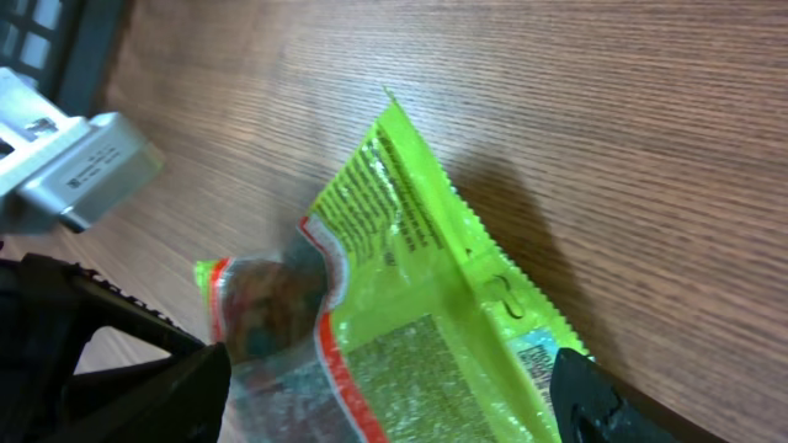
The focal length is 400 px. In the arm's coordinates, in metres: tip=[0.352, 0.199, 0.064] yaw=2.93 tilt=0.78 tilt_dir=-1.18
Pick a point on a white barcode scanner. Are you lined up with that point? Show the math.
White barcode scanner: at (78, 161)
Spot straight below the gripper: (482, 339)
Gap right in the image ≈ -0.107 m
Gap up in the image ≈ 0.062 m
Image right, in the arm's axes = (cos(yaw), sin(yaw)) = (cos(2.93), sin(2.93)) = (-0.978, 0.210)
Image up, in the arm's axes = (-sin(yaw), cos(yaw)) = (-0.210, -0.978)
Move = gap right × image right + gap up × image up = -0.107 × (-0.978, 0.210) + 0.062 × (-0.210, -0.978) = (0.092, -0.083) m
Target = tip + move = (0.352, 0.199) + (0.092, -0.083) = (0.444, 0.116) m
Distance to move = √(0.092² + (-0.083)²) = 0.124 m
Lined up (within 0.02 m)? 0.124 ≥ 0.02, so no
